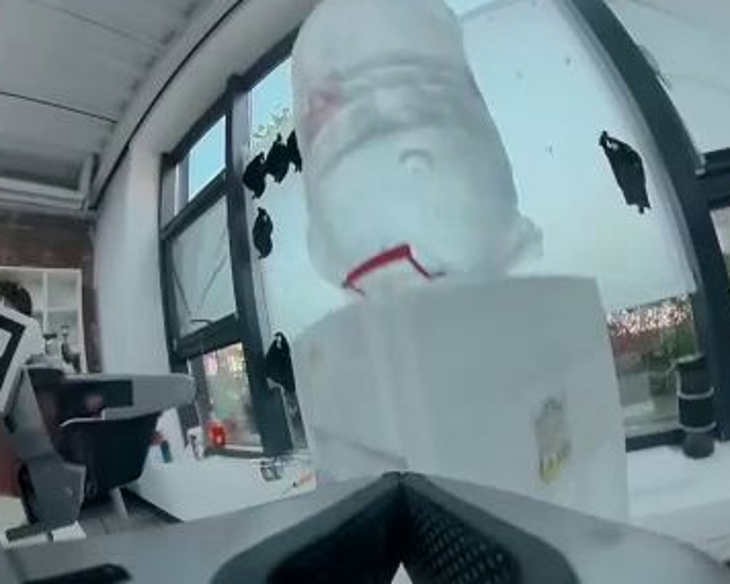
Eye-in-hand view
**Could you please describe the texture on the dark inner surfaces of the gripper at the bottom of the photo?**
A fine, dotted grid texture

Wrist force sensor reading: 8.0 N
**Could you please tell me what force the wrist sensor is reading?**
8.0 N

**Who is nearer to the camera, the spot at pixel (x=530, y=439) or the bottle @ (x=398, y=140)?**
The spot at pixel (x=530, y=439).

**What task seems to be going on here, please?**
Handling a plastic bag

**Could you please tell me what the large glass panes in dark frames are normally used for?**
They are windows, normally used to let in daylight and give a view outside.

